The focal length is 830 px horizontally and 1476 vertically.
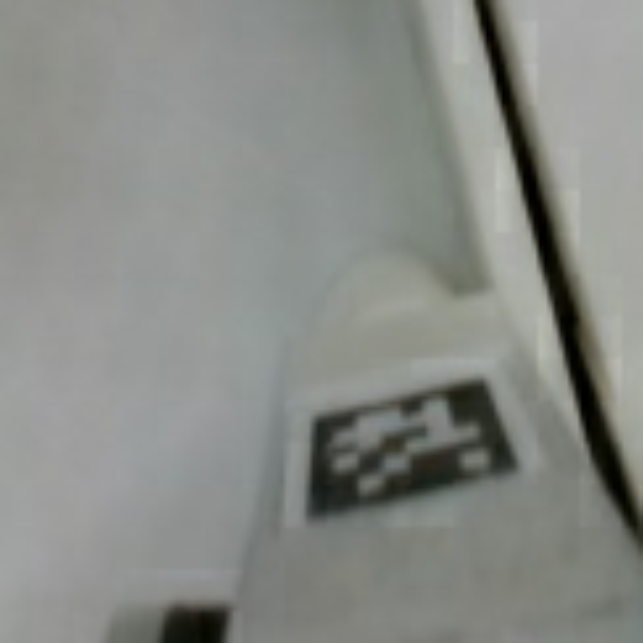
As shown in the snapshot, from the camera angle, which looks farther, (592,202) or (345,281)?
(345,281)

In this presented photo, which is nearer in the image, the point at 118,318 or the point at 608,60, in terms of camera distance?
the point at 608,60

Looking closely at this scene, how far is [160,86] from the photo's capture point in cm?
14.3

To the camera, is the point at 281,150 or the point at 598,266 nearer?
the point at 598,266

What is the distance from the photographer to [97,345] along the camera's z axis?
0.492 ft

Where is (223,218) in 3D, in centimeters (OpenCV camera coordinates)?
(-1.7, -1.0, 14.5)

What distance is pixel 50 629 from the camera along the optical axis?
0.158 metres

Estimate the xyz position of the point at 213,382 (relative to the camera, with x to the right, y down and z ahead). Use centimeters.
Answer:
(-1.9, 0.6, 14.9)

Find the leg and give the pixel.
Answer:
(403, 445)

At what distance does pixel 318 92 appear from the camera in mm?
140

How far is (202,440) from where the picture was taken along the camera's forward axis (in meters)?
0.151

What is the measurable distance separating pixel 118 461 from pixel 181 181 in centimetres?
3.1

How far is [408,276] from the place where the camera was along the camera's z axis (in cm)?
14.1

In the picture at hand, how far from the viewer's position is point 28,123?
0.479 feet

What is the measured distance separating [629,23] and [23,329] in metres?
0.105

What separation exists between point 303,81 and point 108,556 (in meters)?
0.060

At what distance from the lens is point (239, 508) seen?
0.497ft

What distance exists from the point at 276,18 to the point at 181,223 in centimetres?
2.6
